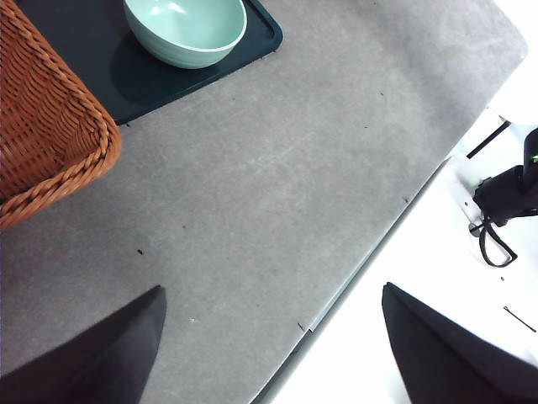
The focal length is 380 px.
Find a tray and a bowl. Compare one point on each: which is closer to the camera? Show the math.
Tray: at (102, 68), depth: about 36.5 cm
Bowl: at (184, 29), depth: about 42.5 cm
Compare the depths: 36.5 < 42.5
Closer: tray
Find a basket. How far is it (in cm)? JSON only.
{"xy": [51, 134], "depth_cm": 30.8}
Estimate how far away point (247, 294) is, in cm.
34.5
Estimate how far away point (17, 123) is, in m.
0.309
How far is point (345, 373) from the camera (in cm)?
35.5
